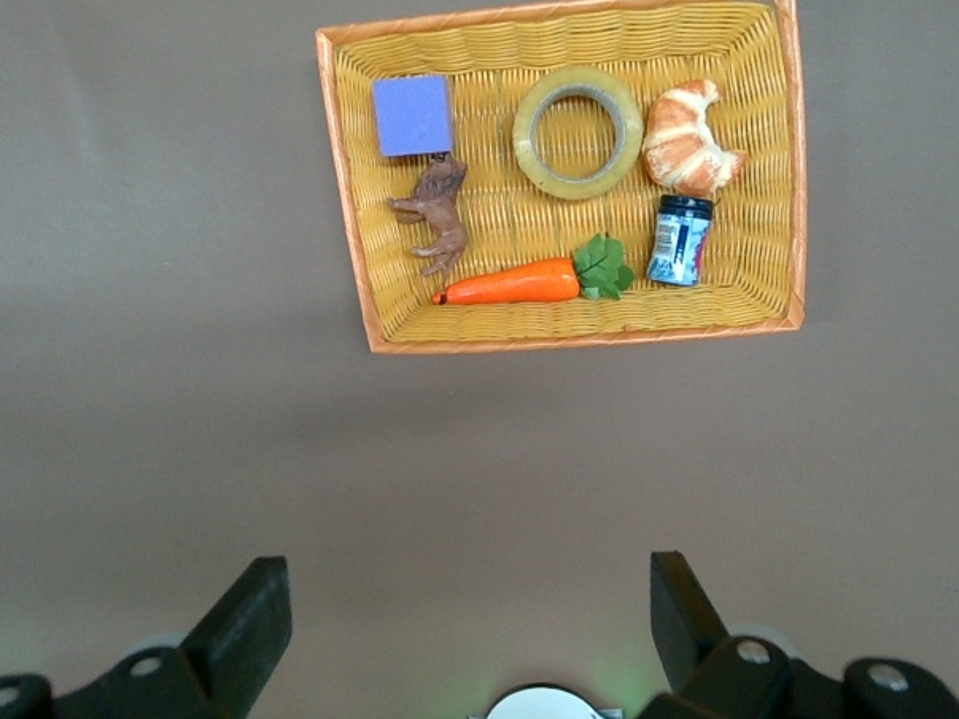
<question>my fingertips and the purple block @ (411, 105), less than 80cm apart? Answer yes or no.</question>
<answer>Yes.</answer>
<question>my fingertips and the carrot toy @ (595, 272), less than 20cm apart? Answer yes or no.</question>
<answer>No.</answer>
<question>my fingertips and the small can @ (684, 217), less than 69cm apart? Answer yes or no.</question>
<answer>Yes.</answer>
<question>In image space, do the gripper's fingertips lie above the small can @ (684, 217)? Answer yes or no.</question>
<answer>No.</answer>
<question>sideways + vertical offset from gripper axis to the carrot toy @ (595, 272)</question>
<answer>Right 9.2cm, up 7.4cm.</answer>
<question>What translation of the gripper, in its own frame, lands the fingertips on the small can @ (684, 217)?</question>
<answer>Right 16.7cm, up 12.3cm, forward 39.5cm.</answer>
